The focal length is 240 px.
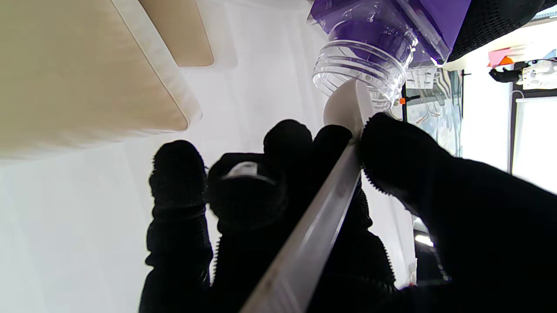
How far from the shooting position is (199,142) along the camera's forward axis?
1.247 ft

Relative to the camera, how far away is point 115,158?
0.998ft

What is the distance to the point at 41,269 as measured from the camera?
253 millimetres

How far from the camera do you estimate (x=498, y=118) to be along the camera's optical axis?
7.721 feet

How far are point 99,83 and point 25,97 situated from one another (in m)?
0.071

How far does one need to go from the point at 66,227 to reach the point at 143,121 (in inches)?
6.01

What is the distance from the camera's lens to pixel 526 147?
2268 mm

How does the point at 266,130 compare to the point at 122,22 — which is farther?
the point at 266,130

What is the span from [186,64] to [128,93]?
3.86 inches

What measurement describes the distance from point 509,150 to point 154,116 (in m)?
3.163

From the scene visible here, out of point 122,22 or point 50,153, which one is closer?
point 50,153

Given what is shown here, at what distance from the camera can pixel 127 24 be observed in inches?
12.77

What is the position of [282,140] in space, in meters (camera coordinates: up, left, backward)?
(0.005, 0.001, -0.091)

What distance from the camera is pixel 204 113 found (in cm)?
38.8

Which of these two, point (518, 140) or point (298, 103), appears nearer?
point (298, 103)

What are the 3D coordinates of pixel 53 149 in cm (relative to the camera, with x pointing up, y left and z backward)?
(0.6, 26.3, -26.7)

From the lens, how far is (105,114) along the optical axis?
0.300 metres

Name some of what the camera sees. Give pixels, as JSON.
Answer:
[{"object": "white spoon", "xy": [348, 109]}]
